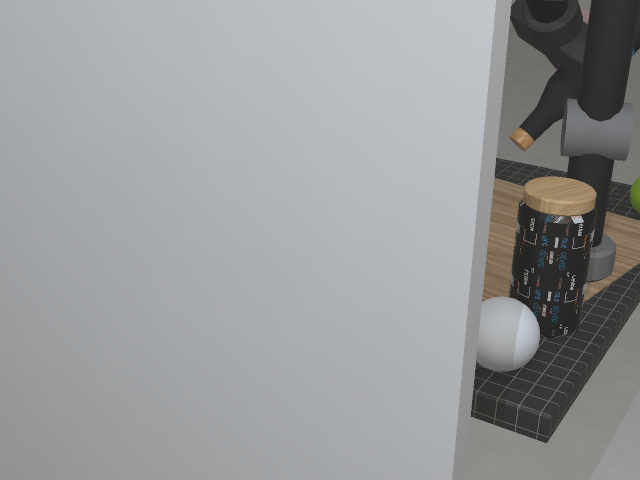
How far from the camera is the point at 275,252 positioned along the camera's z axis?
0.540 metres

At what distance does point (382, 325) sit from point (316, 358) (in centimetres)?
5.8

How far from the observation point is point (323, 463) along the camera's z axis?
22.89 inches

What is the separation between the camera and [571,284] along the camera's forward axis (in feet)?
2.754

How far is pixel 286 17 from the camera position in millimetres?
478

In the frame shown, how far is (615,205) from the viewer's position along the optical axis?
46.41 inches

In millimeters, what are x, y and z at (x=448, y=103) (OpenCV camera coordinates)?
(63, -67, 445)

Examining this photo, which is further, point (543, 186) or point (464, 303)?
point (543, 186)

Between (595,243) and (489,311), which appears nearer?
(489,311)

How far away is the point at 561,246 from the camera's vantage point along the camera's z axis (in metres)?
0.821

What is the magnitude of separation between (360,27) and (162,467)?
1.244 feet

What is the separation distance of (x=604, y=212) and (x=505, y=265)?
0.397ft

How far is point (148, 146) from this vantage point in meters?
0.566

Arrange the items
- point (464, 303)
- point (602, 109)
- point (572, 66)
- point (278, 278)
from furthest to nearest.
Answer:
point (572, 66) > point (602, 109) > point (278, 278) > point (464, 303)

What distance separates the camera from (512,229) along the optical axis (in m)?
1.100

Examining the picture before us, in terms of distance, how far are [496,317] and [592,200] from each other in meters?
0.142

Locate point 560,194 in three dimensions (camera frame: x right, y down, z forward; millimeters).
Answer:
(218, -41, 821)
